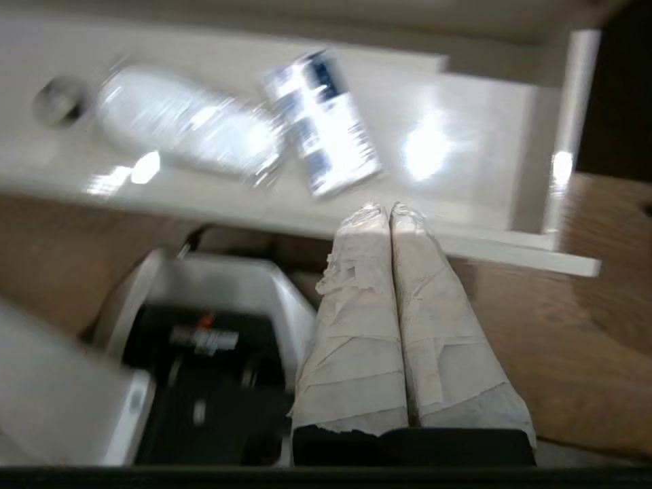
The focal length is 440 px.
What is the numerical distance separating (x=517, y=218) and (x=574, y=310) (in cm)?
51.0

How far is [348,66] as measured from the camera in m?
0.632

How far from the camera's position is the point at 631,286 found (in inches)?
36.46

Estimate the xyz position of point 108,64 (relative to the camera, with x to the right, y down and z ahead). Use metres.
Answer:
(-0.345, -0.285, 0.700)

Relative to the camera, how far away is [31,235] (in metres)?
1.193

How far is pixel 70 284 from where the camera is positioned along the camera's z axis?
1.175m

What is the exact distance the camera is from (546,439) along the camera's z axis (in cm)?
96.4

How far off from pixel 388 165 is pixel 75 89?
0.514m

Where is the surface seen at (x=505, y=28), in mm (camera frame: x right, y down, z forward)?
(238, -287, 558)

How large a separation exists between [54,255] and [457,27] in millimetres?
1130

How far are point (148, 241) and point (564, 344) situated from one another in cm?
104.0

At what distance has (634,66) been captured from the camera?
3.000ft

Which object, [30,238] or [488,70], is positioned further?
[30,238]

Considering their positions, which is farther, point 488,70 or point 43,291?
point 43,291

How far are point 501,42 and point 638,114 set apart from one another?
21.73 inches

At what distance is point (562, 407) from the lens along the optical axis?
957mm

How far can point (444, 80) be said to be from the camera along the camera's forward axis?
610 millimetres

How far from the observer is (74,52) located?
71.1 centimetres

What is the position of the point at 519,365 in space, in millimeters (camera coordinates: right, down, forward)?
(446, 278, 974)

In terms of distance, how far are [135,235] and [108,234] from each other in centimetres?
7.7

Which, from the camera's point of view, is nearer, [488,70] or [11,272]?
[488,70]
